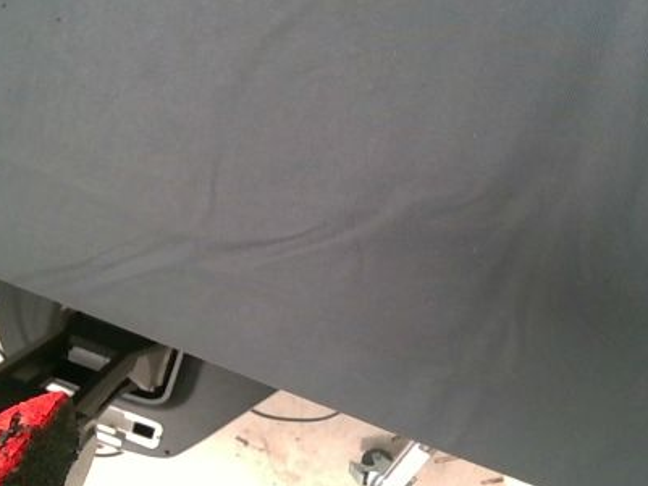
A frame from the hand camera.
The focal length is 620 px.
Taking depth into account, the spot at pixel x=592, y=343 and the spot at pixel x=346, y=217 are 0.14 meters apart.
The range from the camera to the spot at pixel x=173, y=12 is 0.28 meters.
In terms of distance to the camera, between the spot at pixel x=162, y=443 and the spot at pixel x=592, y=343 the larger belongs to the spot at pixel x=162, y=443.
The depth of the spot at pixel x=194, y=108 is 0.30 meters.
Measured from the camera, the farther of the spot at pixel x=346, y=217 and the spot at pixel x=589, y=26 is the spot at pixel x=346, y=217.
